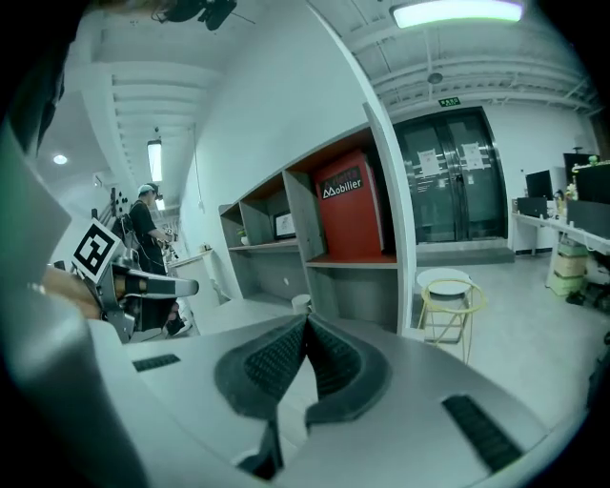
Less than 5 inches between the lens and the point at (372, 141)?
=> no
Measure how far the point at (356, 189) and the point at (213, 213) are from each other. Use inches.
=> 57 inches
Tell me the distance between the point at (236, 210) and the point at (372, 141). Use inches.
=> 29 inches
